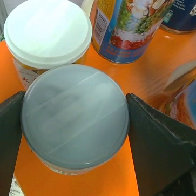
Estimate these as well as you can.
the white-topped can at [48, 33] breadth ... 6.5 cm
camera-to-short grey-lidded can at [74, 100] distance ... 13.1 cm
measured depth of the white-topped can at [48, 33] ... 15.3 cm
